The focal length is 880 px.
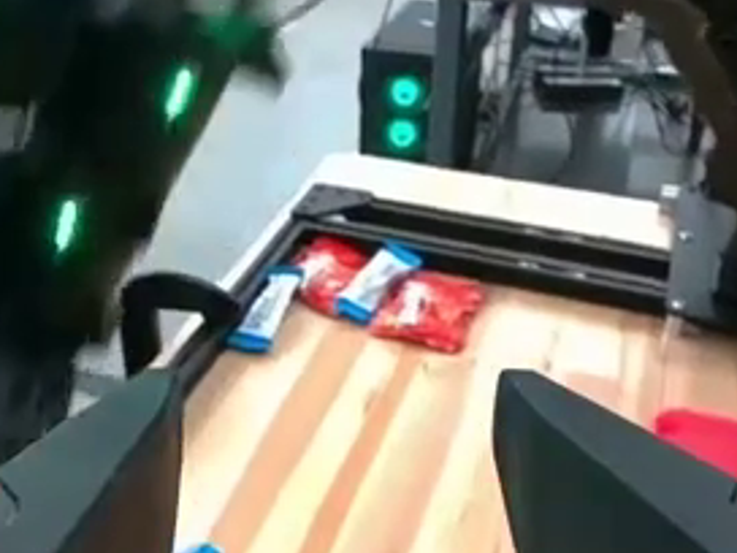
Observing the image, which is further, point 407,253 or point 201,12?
point 407,253

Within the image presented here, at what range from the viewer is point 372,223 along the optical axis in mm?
801

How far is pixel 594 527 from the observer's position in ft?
0.272

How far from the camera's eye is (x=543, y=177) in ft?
7.615

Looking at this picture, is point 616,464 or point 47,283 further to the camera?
point 47,283

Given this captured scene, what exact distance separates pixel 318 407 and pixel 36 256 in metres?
0.350

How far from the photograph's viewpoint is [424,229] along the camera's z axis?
0.795m

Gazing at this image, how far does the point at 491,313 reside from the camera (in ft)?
2.336

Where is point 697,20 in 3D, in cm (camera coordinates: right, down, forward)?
(16.5, -13.0, 46.1)

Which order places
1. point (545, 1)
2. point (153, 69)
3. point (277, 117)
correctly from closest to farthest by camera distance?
1. point (153, 69)
2. point (545, 1)
3. point (277, 117)

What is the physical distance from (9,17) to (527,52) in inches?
106.25

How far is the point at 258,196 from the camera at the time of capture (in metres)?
2.628

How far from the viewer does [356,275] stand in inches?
28.92

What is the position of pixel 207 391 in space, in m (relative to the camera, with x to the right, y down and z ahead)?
(-0.117, 0.083, 0.624)

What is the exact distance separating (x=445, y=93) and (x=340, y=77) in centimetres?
157.0

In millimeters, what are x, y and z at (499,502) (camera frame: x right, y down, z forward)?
(78, 138, 550)

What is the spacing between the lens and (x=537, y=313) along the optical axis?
713 millimetres

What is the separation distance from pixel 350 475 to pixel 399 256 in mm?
239

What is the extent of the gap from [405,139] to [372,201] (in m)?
1.495

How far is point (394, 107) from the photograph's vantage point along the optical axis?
2.270 m

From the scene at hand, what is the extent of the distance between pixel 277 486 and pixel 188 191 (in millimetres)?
2195

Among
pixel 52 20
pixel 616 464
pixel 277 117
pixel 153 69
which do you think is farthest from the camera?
pixel 277 117

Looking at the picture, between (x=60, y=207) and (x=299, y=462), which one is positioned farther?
(x=299, y=462)
